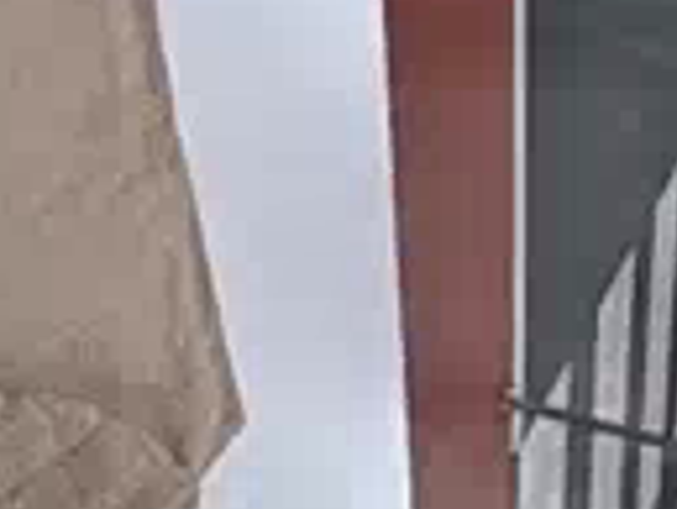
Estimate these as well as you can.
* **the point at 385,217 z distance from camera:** 0.64 m.
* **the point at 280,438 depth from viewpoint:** 0.58 m.
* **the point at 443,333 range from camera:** 3.37 m.
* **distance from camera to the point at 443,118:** 3.03 m.
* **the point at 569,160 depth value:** 3.95 m.
